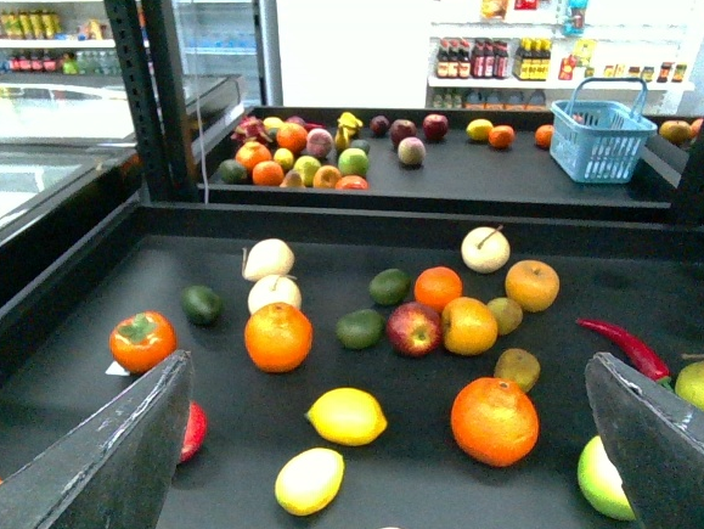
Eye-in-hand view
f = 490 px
Operator: Locate a red chilli and estimate the distance from the camera (m). Don't guess: give 'n/a' if it isn't shown.
Robot: (625, 348), 0.715m
Operator: Which is closest to the camera between the yellow lemon at pixel (347, 416) and point (691, 265)? Tell me briefly. Don't guess: give 'n/a' if it isn't shown.
Robot: The yellow lemon at pixel (347, 416).
